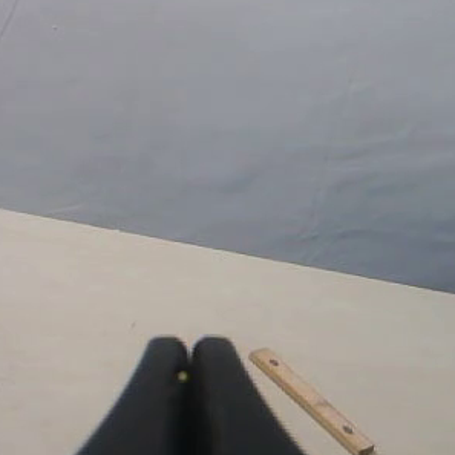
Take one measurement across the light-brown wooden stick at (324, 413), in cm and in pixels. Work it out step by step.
True size ≈ 11.9 cm
Endpoints: (256, 350), (369, 454)
Apparent size = sqrt((369 - 256)^2 + (454 - 350)^2) = 154 px
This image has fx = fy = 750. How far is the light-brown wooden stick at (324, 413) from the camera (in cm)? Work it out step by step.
Depth = focal length * true size / apparent size = 750 * 11.9 / 154 = 58.0 cm
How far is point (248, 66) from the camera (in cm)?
91.0
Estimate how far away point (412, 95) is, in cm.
97.4
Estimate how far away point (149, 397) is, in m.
0.094
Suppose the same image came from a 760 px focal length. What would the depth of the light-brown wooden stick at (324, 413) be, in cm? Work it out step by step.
Depth = focal length * true size / apparent size = 760 * 11.9 / 154 = 58.7 cm
